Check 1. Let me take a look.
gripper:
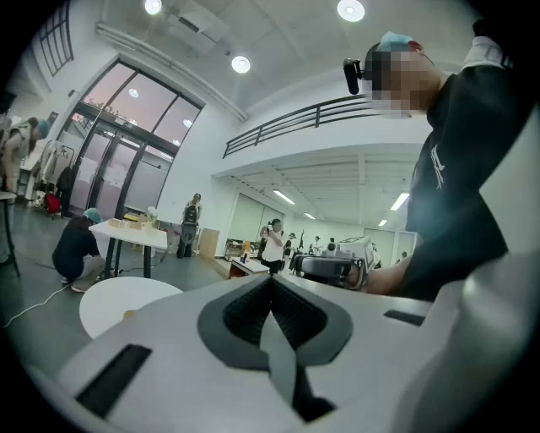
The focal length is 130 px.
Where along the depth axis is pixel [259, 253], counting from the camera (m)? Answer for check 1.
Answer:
The depth is 5.07 m.
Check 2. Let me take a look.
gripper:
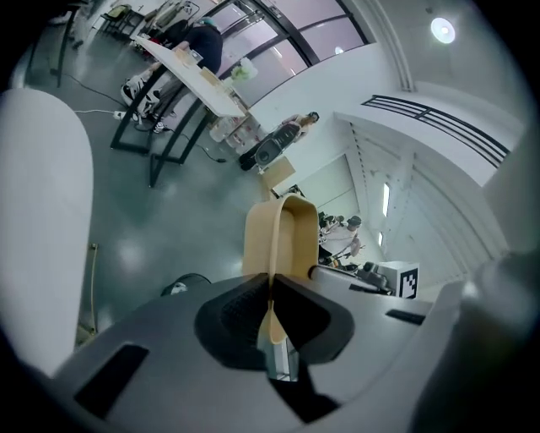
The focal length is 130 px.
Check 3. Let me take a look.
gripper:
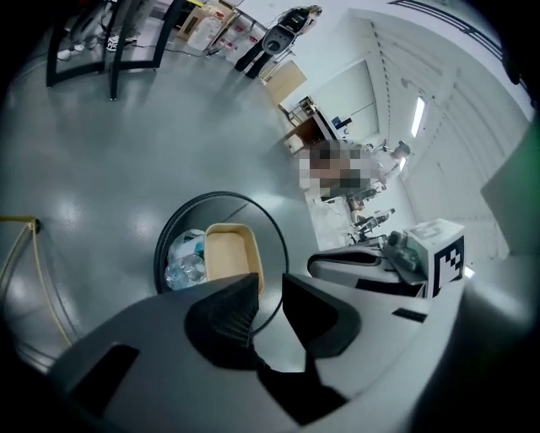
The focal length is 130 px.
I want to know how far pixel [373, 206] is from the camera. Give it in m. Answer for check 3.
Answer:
That's 4.06 m.
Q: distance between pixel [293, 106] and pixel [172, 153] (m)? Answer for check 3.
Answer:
My estimate is 3.31 m.
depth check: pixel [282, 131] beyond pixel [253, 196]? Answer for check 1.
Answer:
no
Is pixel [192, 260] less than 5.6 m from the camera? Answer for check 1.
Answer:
yes
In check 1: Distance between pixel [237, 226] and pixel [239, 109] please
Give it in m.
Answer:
Around 3.91 m, point to point.
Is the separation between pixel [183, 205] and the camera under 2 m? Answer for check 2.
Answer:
yes
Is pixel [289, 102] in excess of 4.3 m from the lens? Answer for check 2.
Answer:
no
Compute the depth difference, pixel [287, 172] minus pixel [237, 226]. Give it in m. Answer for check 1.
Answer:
Around -1.66 m, I think.
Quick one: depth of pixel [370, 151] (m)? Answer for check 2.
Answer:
Roughly 2.21 m.
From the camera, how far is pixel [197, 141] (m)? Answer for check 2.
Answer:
Looks like 1.34 m.
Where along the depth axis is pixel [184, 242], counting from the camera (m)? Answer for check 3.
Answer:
Estimated at 0.28 m.
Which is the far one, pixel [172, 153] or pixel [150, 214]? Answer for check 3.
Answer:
Pixel [172, 153] is further.
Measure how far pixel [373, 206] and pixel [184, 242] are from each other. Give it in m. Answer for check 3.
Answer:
Best guess: 5.68 m.
